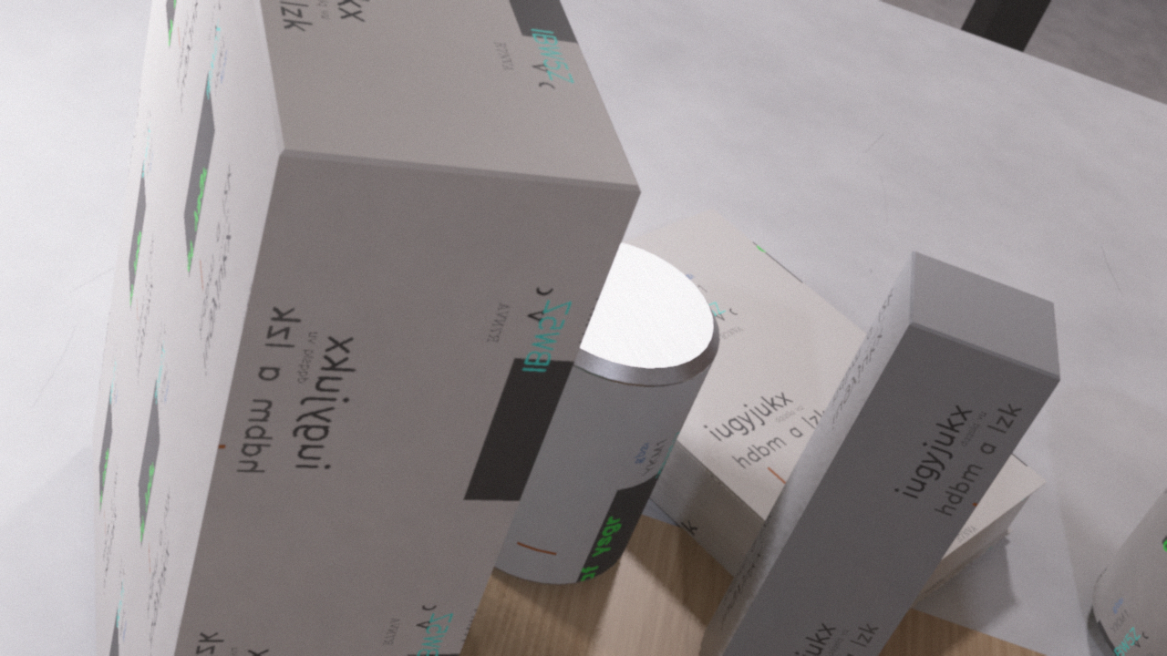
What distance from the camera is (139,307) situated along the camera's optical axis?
432 mm

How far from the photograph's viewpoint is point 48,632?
0.496 metres

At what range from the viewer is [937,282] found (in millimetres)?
451

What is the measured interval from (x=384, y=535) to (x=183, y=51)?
13.4cm

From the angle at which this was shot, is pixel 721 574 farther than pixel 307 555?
Yes

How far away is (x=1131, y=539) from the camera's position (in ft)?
2.064

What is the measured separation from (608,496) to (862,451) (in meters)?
0.109

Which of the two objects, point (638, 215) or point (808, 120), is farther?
point (808, 120)

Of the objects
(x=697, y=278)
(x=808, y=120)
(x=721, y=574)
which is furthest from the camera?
(x=808, y=120)

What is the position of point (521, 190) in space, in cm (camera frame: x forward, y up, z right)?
(26.0, 2.3, -1.0)

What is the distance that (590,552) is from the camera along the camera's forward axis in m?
0.558

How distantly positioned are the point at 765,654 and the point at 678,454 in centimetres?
10.5

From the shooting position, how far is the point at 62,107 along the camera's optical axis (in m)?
0.703

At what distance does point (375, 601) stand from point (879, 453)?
0.618 ft

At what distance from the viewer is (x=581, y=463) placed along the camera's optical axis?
525 mm

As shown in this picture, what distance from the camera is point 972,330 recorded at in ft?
1.435

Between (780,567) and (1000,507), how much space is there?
0.171 m

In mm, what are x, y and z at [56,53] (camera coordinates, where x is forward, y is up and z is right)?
(733, 130, -248)

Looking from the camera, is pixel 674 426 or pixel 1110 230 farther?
pixel 1110 230

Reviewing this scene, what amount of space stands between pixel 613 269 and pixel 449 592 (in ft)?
0.740

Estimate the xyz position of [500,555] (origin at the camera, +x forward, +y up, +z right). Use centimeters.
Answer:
(55.8, -8.2, -3.0)

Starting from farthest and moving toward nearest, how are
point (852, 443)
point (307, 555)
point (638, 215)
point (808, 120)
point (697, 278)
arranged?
point (808, 120), point (638, 215), point (697, 278), point (852, 443), point (307, 555)

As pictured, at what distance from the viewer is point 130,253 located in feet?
1.524
